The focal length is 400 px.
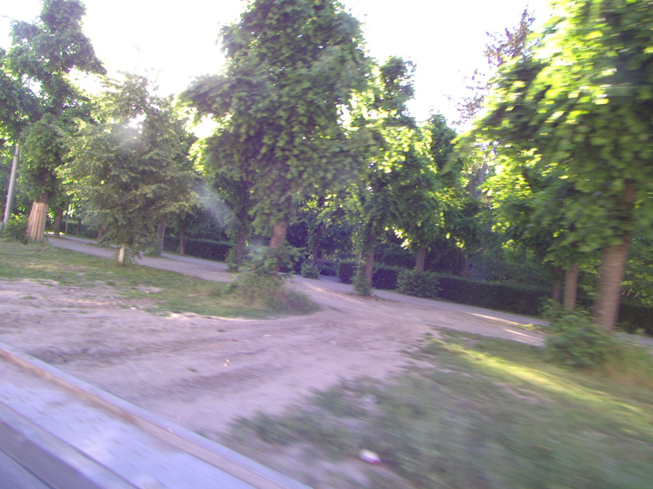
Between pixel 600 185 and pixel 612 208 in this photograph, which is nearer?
pixel 612 208

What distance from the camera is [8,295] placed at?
22.4 ft

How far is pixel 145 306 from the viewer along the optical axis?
7.66 metres

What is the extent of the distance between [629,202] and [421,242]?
1584 cm

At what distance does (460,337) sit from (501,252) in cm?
3254

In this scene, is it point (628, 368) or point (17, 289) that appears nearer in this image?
point (628, 368)

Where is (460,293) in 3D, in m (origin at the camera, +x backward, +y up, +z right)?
(-26.48, -3.05, 8.61)

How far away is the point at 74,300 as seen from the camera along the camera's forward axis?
7243mm

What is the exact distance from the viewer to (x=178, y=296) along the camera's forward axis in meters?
9.41

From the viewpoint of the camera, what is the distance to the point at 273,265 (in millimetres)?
10409

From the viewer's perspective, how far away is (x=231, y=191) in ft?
63.1

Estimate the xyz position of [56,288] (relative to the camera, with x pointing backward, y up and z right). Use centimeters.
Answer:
(-832, -91, -580)

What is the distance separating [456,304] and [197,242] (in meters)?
26.7

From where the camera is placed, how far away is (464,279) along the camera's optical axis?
26508 mm

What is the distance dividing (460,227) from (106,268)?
17.1 metres

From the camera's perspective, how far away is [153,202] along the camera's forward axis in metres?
14.9

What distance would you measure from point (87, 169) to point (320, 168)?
8604mm

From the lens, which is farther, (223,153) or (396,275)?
(396,275)

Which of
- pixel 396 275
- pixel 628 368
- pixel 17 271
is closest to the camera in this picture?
pixel 628 368

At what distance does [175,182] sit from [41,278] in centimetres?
607

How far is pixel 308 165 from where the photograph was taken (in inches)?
374

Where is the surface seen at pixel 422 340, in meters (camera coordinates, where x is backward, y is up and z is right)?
(-8.64, -1.96, 2.03)

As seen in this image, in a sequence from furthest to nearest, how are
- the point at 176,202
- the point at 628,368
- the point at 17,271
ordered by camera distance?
1. the point at 176,202
2. the point at 17,271
3. the point at 628,368
